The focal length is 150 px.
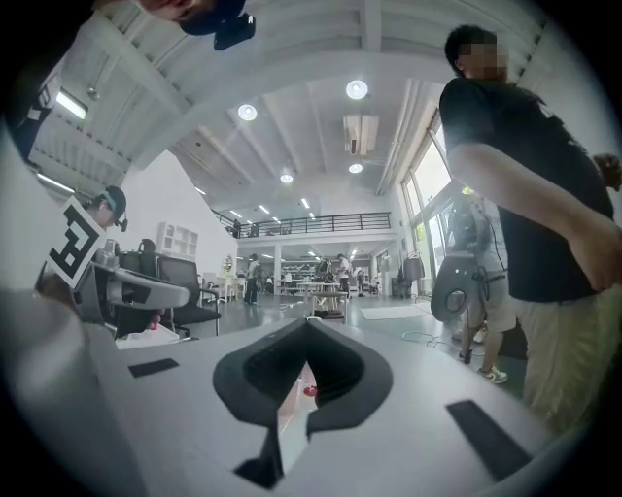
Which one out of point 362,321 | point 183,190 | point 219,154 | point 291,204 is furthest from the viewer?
point 291,204

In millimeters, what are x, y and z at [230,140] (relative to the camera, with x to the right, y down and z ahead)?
(-3030, -4050, 4463)

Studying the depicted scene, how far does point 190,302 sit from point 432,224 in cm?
520.0

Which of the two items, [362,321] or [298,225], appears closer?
[362,321]

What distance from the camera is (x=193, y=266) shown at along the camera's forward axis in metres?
1.52

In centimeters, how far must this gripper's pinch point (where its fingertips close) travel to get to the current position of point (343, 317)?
154.6

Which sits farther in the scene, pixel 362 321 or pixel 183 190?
pixel 183 190

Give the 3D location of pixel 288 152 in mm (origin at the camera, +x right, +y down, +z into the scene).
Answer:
(-918, -3850, 5399)

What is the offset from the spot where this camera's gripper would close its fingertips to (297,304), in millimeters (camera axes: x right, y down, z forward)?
(-368, 1661, 4064)

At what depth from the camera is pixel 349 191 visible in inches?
244.42

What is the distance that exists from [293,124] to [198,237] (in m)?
4.69

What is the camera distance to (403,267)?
4.07 m

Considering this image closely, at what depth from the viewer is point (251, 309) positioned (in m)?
3.32

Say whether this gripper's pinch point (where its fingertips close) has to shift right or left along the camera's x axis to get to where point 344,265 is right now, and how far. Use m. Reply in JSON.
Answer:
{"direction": "right", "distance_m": 1.063}

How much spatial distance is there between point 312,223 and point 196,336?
5.70 m

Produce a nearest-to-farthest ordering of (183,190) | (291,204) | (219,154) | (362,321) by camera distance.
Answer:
1. (362,321)
2. (183,190)
3. (219,154)
4. (291,204)

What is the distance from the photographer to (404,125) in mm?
2758

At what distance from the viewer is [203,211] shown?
3.64m

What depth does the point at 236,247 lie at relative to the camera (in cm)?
510.9

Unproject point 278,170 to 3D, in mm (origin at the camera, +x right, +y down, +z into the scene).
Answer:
(-1476, -3512, 6238)

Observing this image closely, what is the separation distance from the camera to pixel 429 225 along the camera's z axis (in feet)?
11.28

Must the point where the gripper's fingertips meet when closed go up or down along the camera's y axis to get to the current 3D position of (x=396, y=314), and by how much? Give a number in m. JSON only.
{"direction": "down", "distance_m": 1.359}

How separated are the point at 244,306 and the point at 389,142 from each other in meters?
6.80

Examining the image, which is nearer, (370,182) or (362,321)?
(362,321)

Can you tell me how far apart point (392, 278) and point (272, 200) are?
21.826 ft

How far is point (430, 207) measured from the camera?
315.1 centimetres

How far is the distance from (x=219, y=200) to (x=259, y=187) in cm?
272.8
